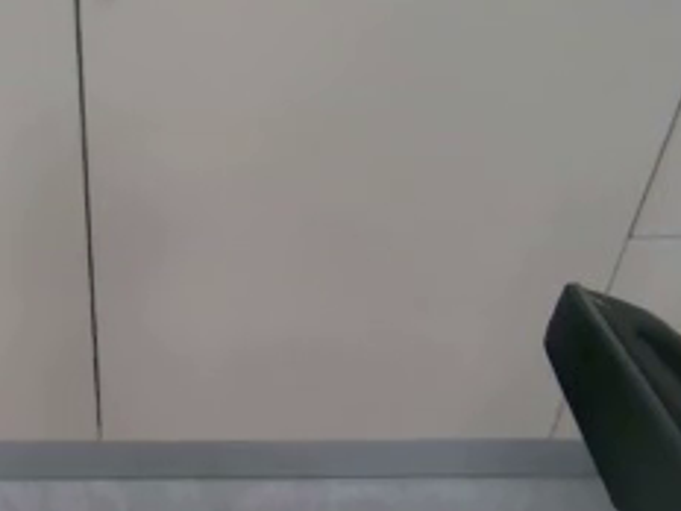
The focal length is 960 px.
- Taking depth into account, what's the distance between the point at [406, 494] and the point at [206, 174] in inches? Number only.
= 18.0
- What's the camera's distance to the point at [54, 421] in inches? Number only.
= 32.9
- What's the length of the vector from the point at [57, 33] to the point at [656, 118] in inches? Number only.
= 16.9
